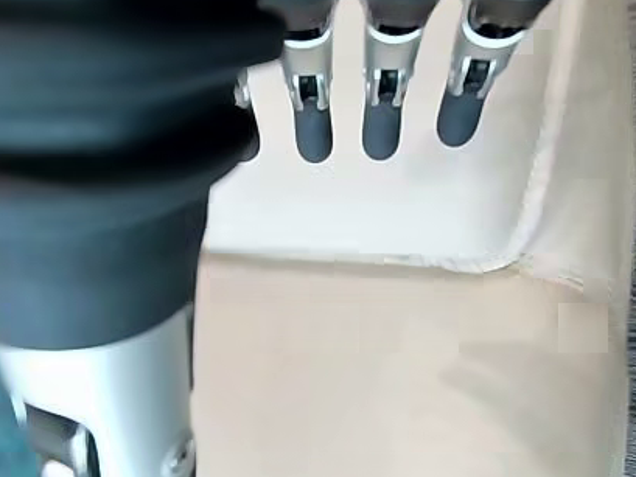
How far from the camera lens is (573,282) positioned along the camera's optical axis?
28.9cm

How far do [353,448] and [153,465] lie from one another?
235 millimetres

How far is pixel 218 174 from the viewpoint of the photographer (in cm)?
5.7

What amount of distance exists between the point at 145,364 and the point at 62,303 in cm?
1.4

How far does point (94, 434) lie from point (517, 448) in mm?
256

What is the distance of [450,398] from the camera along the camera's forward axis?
0.27m

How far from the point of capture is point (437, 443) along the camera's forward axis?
0.875ft

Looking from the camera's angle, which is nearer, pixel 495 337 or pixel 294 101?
pixel 294 101

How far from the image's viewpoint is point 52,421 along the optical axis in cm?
6.0

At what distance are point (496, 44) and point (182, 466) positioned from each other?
0.12 meters

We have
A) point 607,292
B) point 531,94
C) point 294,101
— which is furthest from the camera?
point 607,292

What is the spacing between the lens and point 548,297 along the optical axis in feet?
0.93

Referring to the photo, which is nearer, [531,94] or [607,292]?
[531,94]

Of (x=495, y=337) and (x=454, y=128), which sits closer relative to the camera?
(x=454, y=128)

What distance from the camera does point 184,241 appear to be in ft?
0.19

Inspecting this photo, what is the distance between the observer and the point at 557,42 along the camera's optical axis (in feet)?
0.81

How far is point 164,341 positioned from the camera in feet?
0.20

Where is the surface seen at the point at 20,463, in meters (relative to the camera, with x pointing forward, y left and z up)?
(0.335, 0.212, -0.161)

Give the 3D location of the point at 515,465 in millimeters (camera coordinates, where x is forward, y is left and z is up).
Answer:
(261, -103, -119)

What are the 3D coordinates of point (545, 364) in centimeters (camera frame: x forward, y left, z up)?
(27.6, -12.4, -6.9)

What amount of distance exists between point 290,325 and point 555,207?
0.17 meters

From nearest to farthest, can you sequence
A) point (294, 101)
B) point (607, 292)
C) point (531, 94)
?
point (294, 101) < point (531, 94) < point (607, 292)

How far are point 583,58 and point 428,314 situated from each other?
0.529ft
